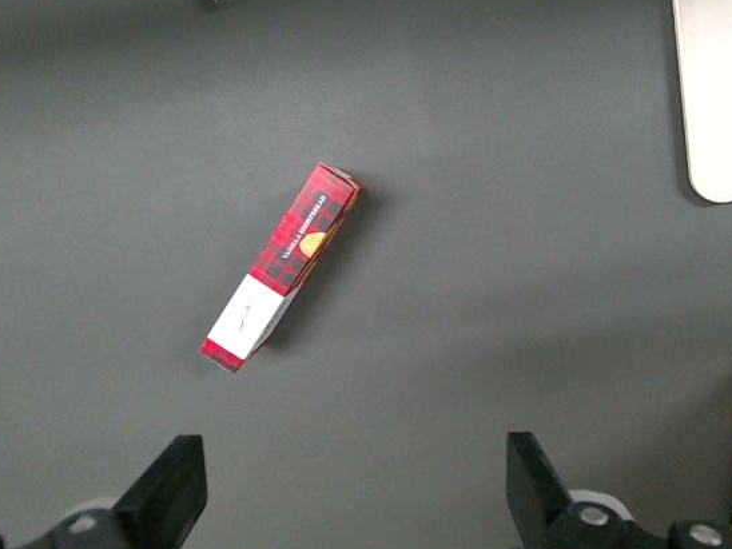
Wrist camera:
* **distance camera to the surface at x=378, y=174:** 55 centimetres
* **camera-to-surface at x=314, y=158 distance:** 55 centimetres
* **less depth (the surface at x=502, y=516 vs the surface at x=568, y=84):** the surface at x=568, y=84
